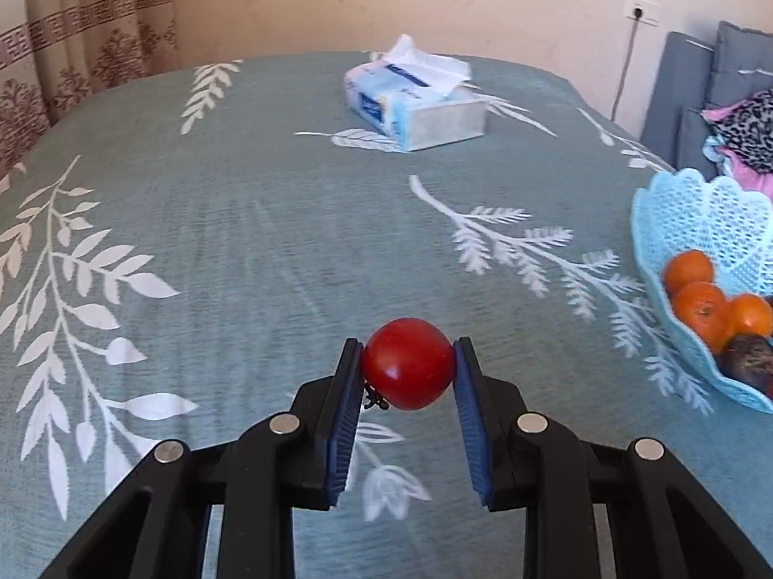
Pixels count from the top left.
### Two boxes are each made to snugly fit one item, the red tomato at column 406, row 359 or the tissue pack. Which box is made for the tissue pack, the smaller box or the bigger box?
The bigger box.

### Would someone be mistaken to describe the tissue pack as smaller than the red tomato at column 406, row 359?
Yes.

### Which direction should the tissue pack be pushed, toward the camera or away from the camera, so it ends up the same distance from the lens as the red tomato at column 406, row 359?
Toward the camera.

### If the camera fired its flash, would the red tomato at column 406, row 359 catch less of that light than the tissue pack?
No.

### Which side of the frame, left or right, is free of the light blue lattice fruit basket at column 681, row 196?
Left.

